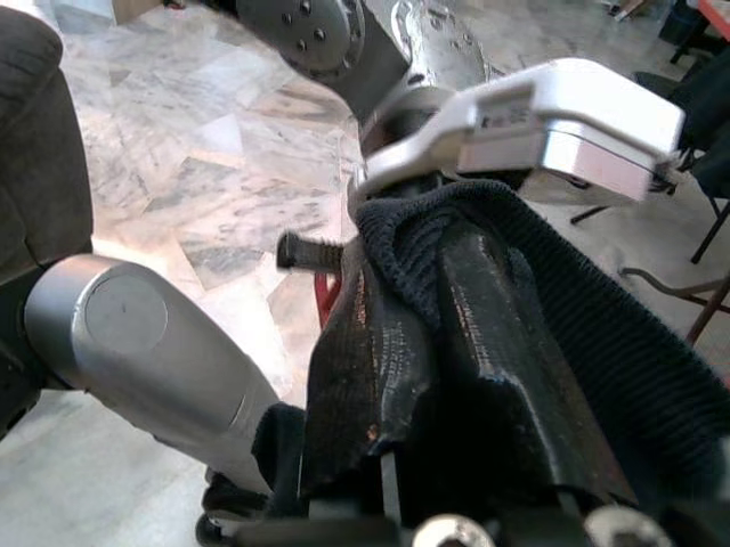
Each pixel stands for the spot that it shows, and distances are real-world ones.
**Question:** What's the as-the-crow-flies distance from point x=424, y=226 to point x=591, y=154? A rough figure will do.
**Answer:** 0.04 m.

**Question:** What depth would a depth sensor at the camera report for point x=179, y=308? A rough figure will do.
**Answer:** 0.28 m.

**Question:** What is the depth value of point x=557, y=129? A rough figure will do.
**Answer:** 0.09 m.

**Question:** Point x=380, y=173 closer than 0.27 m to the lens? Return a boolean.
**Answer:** True

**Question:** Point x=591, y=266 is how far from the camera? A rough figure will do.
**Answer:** 0.09 m.

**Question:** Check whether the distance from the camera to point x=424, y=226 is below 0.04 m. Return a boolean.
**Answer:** False

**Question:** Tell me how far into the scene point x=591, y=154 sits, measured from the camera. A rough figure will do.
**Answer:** 0.09 m.

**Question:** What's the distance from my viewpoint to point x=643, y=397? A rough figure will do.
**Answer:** 0.08 m.

